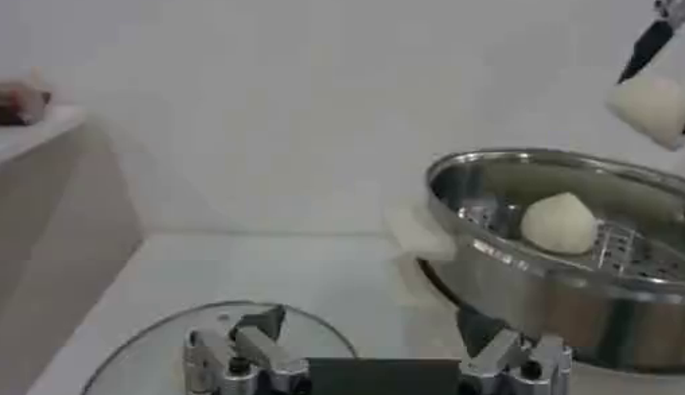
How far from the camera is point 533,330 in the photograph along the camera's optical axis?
314 millimetres

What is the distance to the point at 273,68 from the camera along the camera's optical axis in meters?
0.655

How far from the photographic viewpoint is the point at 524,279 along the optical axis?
30.3cm

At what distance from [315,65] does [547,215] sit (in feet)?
1.262

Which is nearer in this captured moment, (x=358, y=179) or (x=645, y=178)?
(x=645, y=178)

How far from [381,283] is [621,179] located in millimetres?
331

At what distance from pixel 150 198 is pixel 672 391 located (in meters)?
0.721

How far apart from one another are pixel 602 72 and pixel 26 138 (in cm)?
78.3

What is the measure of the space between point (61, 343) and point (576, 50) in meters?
1.053

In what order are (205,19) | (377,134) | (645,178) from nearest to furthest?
(645,178)
(205,19)
(377,134)

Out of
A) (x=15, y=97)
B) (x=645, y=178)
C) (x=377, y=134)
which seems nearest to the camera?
(x=645, y=178)

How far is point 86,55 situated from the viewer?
0.650 metres

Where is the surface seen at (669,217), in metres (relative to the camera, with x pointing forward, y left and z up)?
(0.459, -0.346, -0.021)

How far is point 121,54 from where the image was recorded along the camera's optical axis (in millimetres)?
648

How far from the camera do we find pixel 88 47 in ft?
2.116

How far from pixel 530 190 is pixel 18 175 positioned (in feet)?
2.558

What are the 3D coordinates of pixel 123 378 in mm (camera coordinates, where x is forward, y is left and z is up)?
(467, 232, -191)

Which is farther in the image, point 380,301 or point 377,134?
point 377,134

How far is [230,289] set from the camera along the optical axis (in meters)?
0.623

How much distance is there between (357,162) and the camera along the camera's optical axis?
2.352ft

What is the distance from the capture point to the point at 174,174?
0.728 m

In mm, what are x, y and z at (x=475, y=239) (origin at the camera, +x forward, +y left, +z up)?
(326, -99, -31)

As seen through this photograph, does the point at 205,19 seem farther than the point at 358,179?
No
